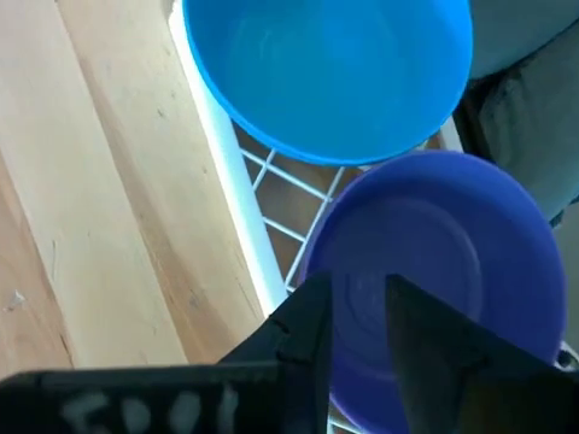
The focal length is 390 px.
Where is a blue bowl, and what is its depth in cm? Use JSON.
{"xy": [337, 74], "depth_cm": 19.5}
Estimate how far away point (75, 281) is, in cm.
18.0
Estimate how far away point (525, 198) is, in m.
0.166
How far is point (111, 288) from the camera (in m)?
0.184
